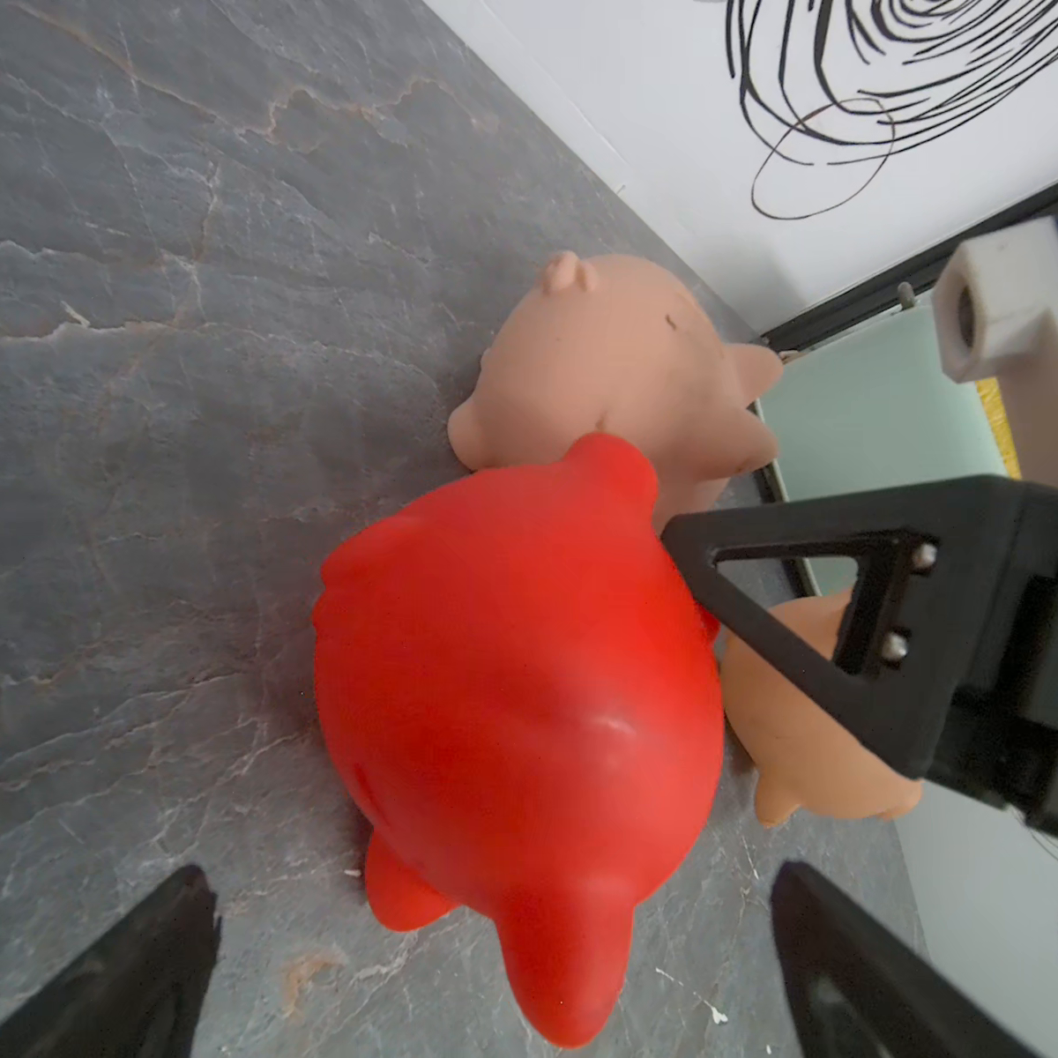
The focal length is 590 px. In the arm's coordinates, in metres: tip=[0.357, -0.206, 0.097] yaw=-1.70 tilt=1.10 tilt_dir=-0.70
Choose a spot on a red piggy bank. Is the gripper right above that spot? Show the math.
Red piggy bank: pixel (516, 677)
Going straight down, the gripper lands at: (231, 840)
Gap right in the picture ≈ 0.012 m
Gap up in the picture ≈ 0.031 m
Picture right, in the arm's axes = (cos(yaw), sin(yaw)) = (cos(-1.70), sin(-1.70)) = (-0.129, -0.992)
Picture up, in the arm's axes = (-sin(yaw), cos(yaw)) = (0.992, -0.129)
Move = gap right × picture right + gap up × picture up = 0.012 × (-0.129, -0.992) + 0.031 × (0.992, -0.129) = (0.029, -0.016) m
Target = tip + move = (0.357, -0.206) + (0.029, -0.016) = (0.386, -0.222) m
Length of the move = √(0.029² + (-0.016)²) = 0.033 m
Lined up (within 0.02 m)? 0.033 ≥ 0.02, so no
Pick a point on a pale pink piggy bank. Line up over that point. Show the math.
Pale pink piggy bank: pixel (610, 358)
Going straight down, the gripper lands at: (231, 840)
Gap right in the picture ≈ 0.075 m
Gap up in the picture ≈ 0.143 m
Picture right, in the arm's axes = (cos(yaw), sin(yaw)) = (cos(-1.70), sin(-1.70)) = (-0.129, -0.992)
Picture up, in the arm's axes = (-sin(yaw), cos(yaw)) = (0.992, -0.129)
Move = gap right × picture right + gap up × picture up = 0.075 × (-0.129, -0.992) + 0.143 × (0.992, -0.129) = (0.132, -0.093) m
Target = tip + move = (0.357, -0.206) + (0.132, -0.093) = (0.489, -0.299) m
Length of the move = √(0.132² + (-0.093)²) = 0.161 m
Lined up before moving (within 0.02 m)? 0.161 ≥ 0.02, so no
